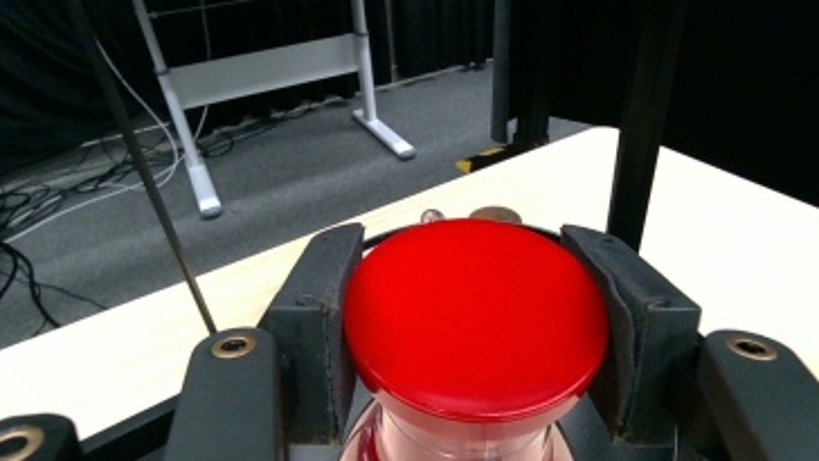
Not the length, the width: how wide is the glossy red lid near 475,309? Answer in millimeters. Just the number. 43
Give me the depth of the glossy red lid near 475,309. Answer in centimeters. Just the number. 8.1
